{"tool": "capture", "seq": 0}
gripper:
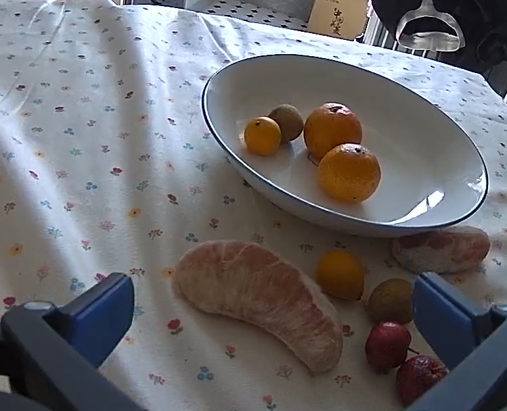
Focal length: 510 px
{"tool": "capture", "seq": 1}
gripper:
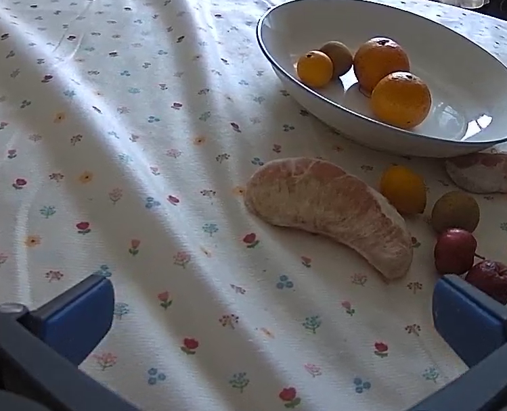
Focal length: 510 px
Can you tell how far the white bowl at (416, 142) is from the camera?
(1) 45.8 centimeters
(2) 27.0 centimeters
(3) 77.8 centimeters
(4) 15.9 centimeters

(2)

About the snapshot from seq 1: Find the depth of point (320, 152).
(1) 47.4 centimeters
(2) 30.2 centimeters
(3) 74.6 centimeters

(2)

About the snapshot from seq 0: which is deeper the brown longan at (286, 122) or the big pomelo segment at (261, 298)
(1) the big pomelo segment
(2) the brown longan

(2)

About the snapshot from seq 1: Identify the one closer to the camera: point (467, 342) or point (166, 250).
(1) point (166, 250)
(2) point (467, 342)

(2)

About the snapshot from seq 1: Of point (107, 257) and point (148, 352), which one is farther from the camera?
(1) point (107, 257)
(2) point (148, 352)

(1)

